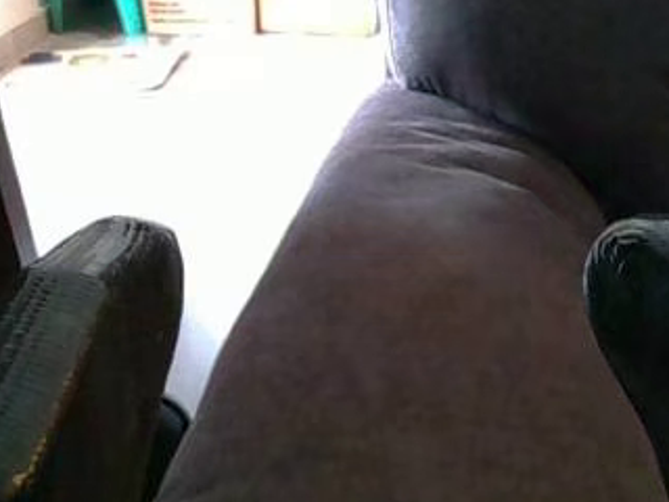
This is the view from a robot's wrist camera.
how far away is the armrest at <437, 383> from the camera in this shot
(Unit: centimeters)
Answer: It's roughly 45 cm from the lens.
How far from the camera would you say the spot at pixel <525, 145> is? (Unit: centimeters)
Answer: Its depth is about 76 cm.
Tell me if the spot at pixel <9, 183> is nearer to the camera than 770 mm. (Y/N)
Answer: N
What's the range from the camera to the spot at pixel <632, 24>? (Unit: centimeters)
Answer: The depth is 73 cm.
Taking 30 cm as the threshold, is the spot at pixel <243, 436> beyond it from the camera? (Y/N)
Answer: Y
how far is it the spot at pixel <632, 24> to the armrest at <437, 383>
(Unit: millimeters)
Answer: Somewhere around 438 mm.
